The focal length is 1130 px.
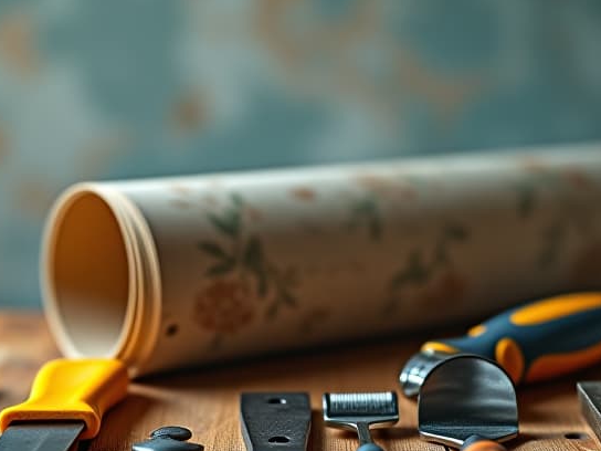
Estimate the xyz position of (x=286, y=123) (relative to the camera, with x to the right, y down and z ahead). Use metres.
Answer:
(-0.02, -0.12, 1.32)

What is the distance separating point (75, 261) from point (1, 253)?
0.39 m

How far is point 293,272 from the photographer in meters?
0.90

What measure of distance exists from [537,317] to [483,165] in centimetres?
22

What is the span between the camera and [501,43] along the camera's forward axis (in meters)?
1.32

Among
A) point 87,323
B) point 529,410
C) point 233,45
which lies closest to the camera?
point 529,410

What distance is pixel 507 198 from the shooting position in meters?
1.00

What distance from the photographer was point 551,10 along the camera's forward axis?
1.31 metres

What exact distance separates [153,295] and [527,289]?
354mm

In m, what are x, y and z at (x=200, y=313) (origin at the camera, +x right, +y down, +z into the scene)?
(-0.08, 0.07, 0.86)

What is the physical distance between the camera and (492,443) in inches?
26.5

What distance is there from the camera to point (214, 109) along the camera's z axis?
1.31m

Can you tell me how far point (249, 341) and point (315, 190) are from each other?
0.45 ft

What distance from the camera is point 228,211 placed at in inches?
35.0

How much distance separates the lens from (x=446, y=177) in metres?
0.99

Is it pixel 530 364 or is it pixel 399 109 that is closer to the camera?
pixel 530 364

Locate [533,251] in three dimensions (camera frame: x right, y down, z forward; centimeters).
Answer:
(21, 2, 100)

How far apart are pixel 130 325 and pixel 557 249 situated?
40 cm

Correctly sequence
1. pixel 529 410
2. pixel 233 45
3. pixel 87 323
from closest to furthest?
pixel 529 410 → pixel 87 323 → pixel 233 45

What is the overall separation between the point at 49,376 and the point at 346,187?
30 centimetres

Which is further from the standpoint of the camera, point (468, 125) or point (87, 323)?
point (468, 125)

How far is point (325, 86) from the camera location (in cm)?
131
